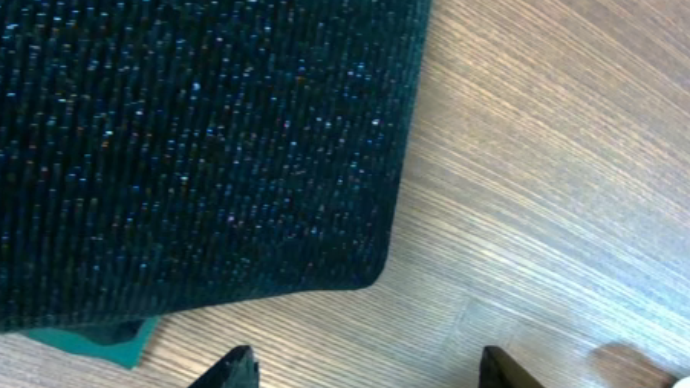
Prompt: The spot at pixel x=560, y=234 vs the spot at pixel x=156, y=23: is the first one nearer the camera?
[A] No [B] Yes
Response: A

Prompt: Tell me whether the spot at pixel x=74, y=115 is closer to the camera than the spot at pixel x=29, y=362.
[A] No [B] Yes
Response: B

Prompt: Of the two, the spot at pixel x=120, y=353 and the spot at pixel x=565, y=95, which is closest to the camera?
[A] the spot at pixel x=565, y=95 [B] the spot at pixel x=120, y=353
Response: B

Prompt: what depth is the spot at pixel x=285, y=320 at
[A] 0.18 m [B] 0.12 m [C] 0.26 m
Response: C

